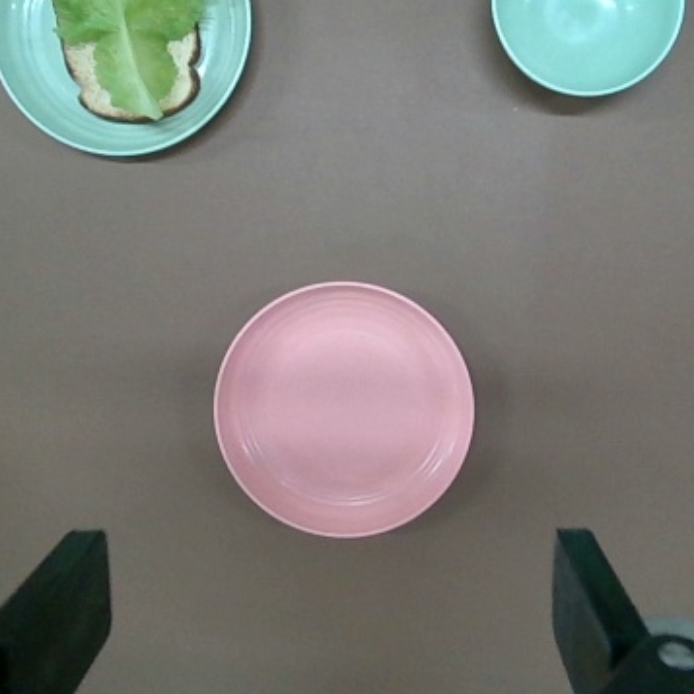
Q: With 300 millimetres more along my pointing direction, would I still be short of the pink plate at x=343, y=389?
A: Yes
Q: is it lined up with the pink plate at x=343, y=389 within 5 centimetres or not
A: No
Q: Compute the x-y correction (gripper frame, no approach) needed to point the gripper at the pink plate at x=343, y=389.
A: 20 millimetres to the left, 76 millimetres down
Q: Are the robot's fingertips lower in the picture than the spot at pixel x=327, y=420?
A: Yes
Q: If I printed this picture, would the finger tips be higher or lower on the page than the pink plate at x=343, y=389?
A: Lower
